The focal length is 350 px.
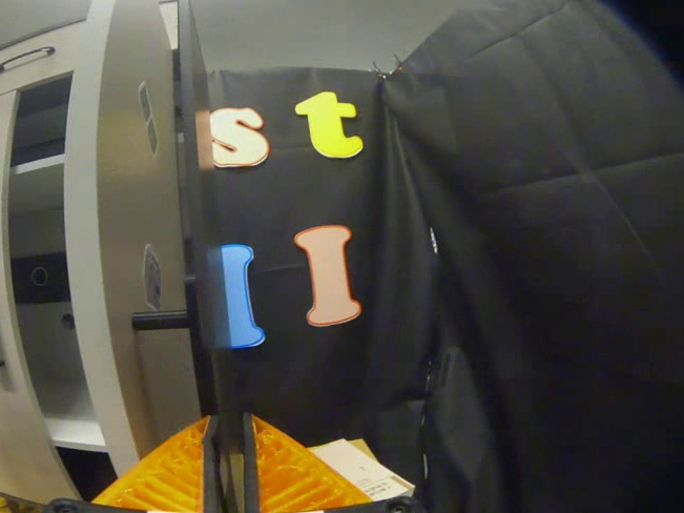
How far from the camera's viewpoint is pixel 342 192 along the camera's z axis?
96.5 centimetres

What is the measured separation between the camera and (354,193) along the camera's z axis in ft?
3.204

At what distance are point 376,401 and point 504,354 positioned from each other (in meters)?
0.433

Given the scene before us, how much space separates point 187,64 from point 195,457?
43.1 centimetres

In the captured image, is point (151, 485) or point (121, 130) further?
point (121, 130)

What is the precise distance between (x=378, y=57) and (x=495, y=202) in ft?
2.636

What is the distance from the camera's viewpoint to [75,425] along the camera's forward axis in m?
0.317

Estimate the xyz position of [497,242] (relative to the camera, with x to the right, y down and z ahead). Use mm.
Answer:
(359, -40, 705)

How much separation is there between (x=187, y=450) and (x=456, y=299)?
895mm

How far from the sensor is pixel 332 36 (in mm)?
1020

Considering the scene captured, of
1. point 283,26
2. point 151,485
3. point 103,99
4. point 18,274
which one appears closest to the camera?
point 151,485

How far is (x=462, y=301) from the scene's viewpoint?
34.30 inches

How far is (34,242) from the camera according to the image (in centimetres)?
48.8

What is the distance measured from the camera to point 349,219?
0.963 meters

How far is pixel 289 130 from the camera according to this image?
36.94 inches

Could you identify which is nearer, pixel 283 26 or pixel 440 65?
pixel 440 65

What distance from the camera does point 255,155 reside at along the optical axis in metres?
0.896

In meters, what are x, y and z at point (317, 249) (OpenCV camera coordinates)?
(-0.066, -0.021, 0.924)

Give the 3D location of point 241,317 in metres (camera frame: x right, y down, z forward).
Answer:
(-0.252, 0.178, 0.813)

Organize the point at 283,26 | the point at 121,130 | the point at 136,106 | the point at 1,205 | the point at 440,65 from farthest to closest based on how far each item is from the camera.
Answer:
the point at 283,26 > the point at 440,65 > the point at 1,205 > the point at 136,106 > the point at 121,130

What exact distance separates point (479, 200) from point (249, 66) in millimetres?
837

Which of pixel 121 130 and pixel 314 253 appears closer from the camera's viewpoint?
pixel 121 130

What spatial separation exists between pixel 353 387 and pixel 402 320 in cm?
26.4
